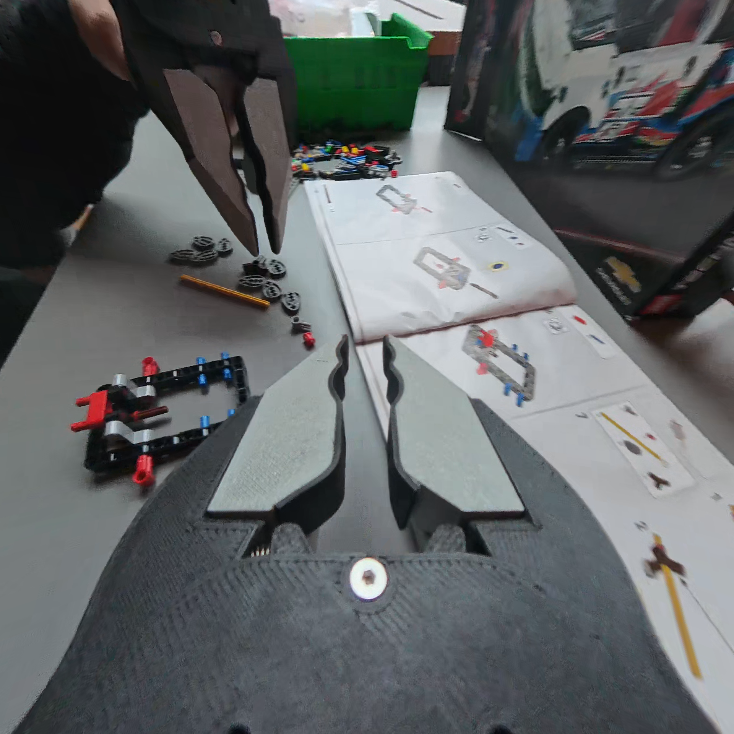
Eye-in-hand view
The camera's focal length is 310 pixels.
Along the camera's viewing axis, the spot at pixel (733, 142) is 18.2 centimetres out.
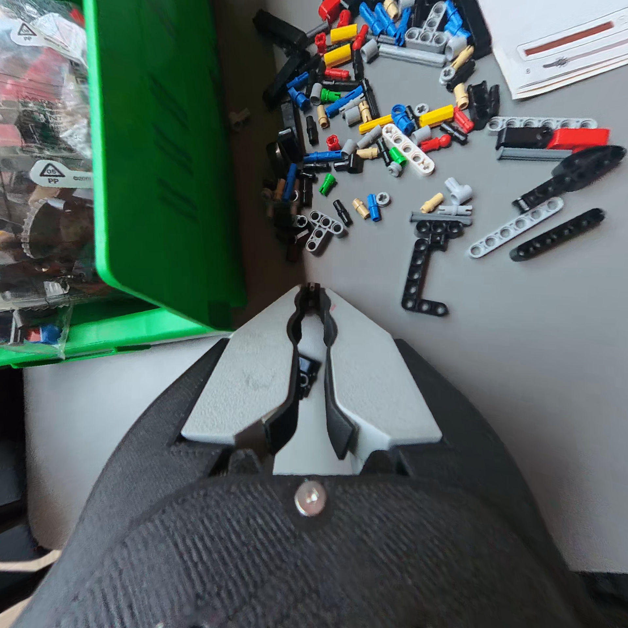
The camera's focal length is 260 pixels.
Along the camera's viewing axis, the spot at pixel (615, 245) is 12.7 centimetres out.
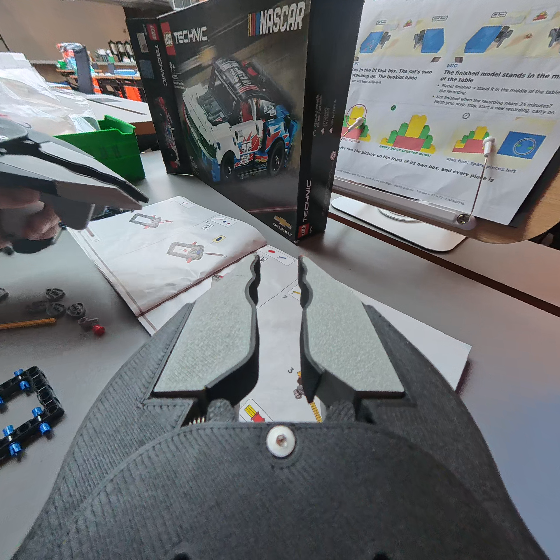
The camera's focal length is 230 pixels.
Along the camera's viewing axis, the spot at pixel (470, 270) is 31.9 centimetres out.
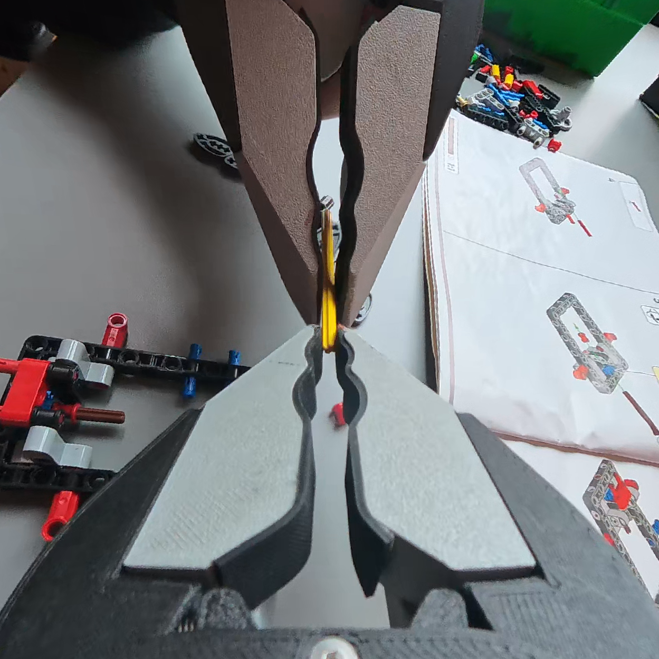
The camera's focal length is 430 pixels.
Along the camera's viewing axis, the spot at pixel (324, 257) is 15.7 centimetres out.
